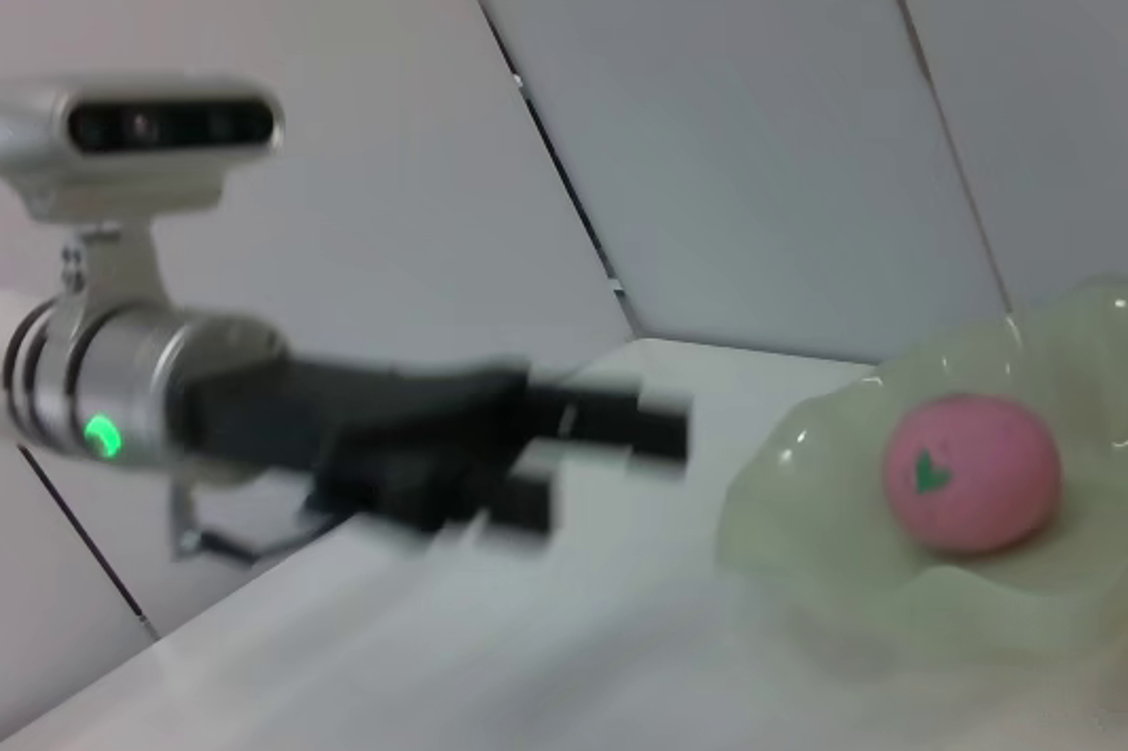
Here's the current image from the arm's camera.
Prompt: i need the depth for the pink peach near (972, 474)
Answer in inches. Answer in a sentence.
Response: The distance between the lens and the pink peach near (972, 474) is 19.0 in.

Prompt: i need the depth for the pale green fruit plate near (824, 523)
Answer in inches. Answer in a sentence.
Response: The distance between the lens and the pale green fruit plate near (824, 523) is 21.1 in.

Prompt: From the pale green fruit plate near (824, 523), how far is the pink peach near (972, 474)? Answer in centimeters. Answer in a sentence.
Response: Measured in 3D, the distance from the pale green fruit plate near (824, 523) to the pink peach near (972, 474) is 7.4 cm.

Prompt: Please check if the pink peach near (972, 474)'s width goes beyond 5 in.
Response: Nope

